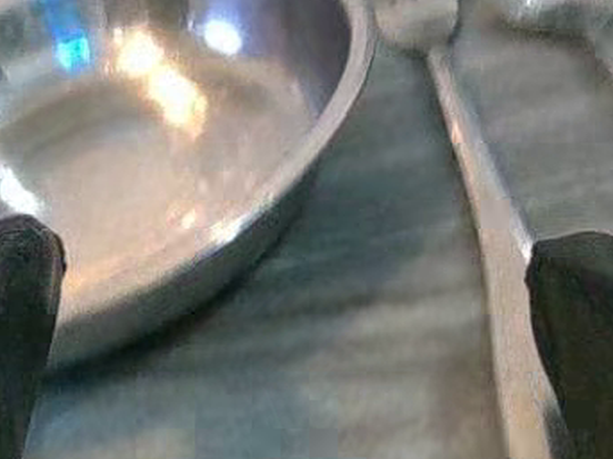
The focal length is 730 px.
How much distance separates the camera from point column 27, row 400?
3.4 inches.
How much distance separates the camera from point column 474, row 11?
7.8 inches.
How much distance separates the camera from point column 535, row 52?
7.0 inches.
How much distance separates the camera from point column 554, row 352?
3.7 inches.
